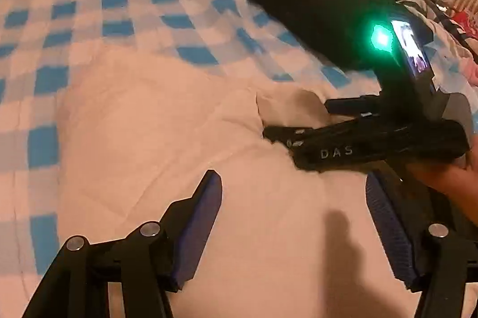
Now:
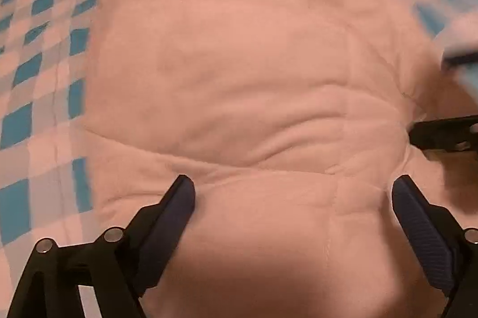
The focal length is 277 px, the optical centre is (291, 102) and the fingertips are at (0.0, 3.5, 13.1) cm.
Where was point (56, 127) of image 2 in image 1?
[15, 177]
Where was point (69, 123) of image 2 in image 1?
[28, 175]
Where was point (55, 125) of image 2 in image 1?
[14, 174]
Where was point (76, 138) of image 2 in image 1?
[33, 191]
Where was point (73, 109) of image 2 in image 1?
[33, 160]
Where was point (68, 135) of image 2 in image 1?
[26, 187]
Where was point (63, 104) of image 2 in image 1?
[23, 150]
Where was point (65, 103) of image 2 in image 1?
[24, 150]
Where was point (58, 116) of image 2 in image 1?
[17, 164]
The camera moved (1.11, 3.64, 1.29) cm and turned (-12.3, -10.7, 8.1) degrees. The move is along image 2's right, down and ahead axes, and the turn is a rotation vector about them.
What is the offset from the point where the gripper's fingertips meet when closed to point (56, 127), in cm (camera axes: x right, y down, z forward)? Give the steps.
Match in image 1: (15, 177)
Lens distortion: too large to triangulate
Estimated depth ≈ 19.4 cm
Right of the camera ≈ -22.8 cm
Down from the camera ≈ 2.4 cm
From the fingertips = (right, down, depth) - fingertips = (-22.8, 2.4, 19.4) - (0.0, 3.5, 13.1) = (-22.8, -1.1, 6.3) cm
If I closed now, would that point be between the fingertips? no
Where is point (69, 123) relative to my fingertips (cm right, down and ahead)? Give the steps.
Match in image 1: (28, 175)
Lens distortion: too large to triangulate
Estimated depth ≈ 20.1 cm
Right of the camera ≈ -21.3 cm
Down from the camera ≈ 2.0 cm
From the fingertips = (right, down, depth) - fingertips = (-21.3, 2.0, 20.1) - (0.0, 3.5, 13.1) = (-21.3, -1.5, 7.0) cm
If I closed now, would that point be between the fingertips? no
